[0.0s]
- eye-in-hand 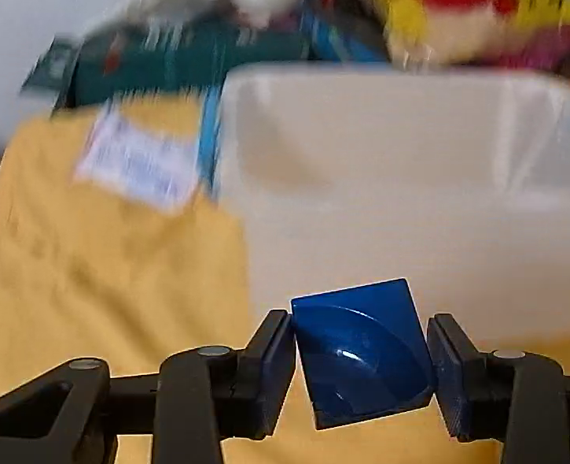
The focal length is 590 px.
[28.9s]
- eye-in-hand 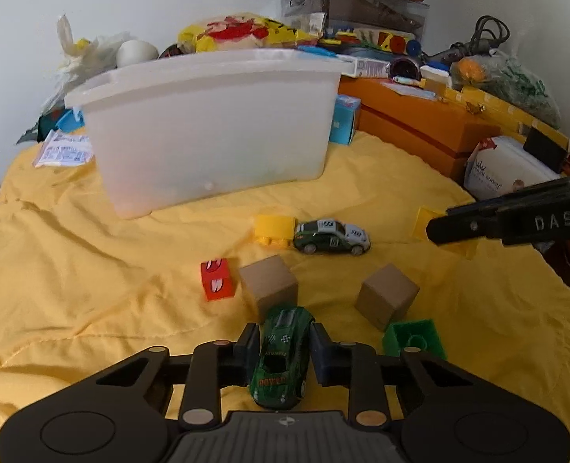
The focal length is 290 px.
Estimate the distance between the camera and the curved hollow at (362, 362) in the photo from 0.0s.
Around 13.6 cm.
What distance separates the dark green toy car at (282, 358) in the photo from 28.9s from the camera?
Around 13.1 cm.
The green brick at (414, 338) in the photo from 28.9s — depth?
Around 14.6 cm.
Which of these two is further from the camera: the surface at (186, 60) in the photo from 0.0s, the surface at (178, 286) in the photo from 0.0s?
The surface at (186, 60) in the photo from 0.0s.
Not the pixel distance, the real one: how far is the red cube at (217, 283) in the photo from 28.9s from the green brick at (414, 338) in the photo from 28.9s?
Around 13.0 cm.
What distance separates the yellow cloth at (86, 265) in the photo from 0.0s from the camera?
Around 43.9 cm.
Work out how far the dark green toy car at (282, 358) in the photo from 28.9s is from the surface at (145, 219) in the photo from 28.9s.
Around 20.7 cm.
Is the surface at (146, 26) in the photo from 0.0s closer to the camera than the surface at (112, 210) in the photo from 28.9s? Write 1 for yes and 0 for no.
0
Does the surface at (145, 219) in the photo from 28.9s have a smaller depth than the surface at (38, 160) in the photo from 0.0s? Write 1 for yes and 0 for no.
1
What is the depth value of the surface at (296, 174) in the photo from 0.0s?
Around 47.0 cm.
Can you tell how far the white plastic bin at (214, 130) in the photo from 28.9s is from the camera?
Around 25.3 cm.
